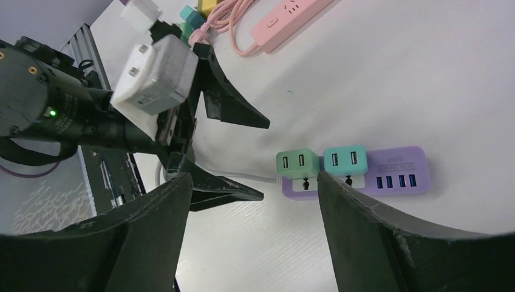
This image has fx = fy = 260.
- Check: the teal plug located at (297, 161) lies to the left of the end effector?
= Nope.
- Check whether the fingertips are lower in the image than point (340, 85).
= Yep.
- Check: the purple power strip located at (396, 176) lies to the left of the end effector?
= Nope.
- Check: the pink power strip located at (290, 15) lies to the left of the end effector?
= Nope.
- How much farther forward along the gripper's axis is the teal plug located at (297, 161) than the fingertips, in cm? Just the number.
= 8.4
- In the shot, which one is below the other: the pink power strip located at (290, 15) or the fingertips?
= The fingertips.
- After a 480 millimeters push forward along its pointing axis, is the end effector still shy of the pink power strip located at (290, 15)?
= Nope.
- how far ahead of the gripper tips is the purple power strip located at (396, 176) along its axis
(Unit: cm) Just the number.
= 6.7
